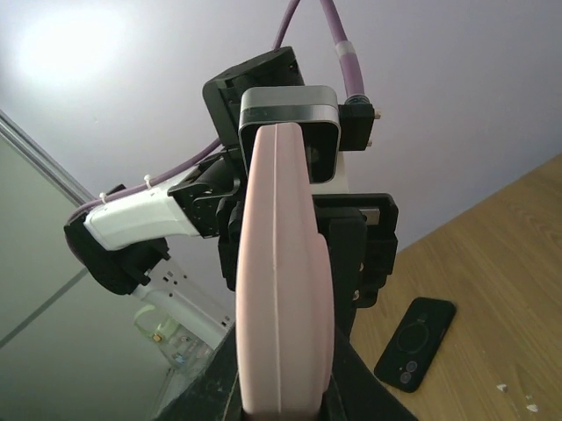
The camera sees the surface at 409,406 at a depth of 17.6 in.
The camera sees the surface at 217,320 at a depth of 19.9 in.
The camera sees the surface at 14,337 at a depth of 40.2 in.
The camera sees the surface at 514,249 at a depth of 20.6 in.
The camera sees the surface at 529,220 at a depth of 21.6 in.
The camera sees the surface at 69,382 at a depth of 42.8 in.
